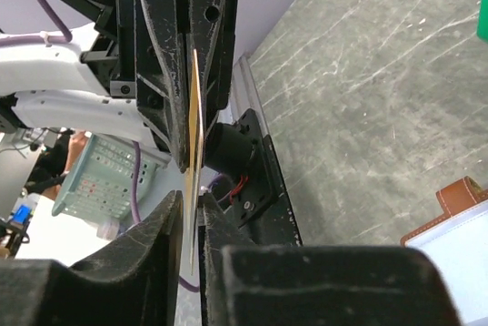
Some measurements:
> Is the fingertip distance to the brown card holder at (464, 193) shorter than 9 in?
Yes.
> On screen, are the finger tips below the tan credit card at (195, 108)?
Yes.
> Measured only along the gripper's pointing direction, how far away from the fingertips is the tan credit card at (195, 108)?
1.3 in.
